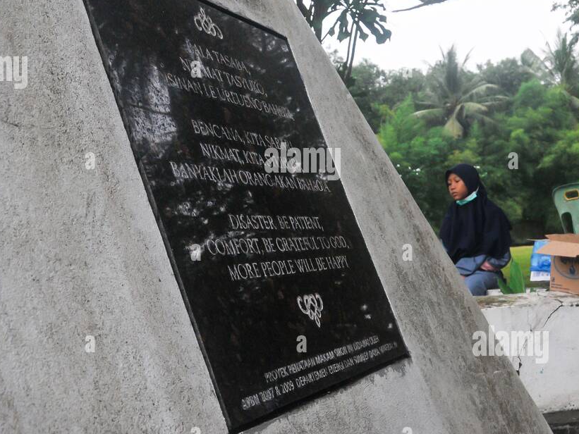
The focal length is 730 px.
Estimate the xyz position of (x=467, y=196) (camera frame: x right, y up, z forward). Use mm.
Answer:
(1605, 188, 6505)

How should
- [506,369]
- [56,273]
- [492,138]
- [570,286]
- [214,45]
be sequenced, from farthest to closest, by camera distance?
1. [492,138]
2. [570,286]
3. [506,369]
4. [214,45]
5. [56,273]

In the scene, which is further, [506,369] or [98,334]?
[506,369]

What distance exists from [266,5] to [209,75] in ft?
2.76

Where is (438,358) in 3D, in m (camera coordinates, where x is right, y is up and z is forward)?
(0.56, -0.53, 2.72)

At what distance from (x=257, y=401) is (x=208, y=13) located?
1.46 metres

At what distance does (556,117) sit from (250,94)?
114 ft

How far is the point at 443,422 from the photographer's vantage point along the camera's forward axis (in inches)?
97.0

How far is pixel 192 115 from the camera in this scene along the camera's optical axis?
2.28 metres

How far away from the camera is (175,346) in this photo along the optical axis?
1829 mm

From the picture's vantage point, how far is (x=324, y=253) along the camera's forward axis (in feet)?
8.21

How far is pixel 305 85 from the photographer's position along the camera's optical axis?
304cm

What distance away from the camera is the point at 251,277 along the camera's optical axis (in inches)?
84.8

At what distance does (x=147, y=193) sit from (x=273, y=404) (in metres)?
0.66

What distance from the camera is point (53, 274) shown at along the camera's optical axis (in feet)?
5.46

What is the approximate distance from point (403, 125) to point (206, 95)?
30.0m

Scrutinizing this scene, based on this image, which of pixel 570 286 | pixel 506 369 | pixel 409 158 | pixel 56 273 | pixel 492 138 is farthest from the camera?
pixel 492 138

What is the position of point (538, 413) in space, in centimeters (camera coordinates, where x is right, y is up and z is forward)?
(107, -85, 313)

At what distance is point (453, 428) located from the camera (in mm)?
2494

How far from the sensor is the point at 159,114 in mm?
2171

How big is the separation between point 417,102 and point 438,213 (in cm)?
1435

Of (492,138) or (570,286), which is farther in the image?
(492,138)

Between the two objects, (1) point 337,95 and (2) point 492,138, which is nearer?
(1) point 337,95
